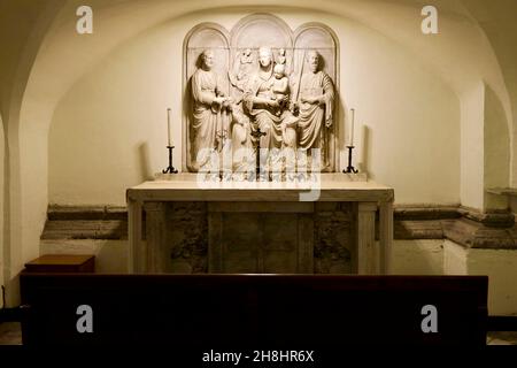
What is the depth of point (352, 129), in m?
5.08
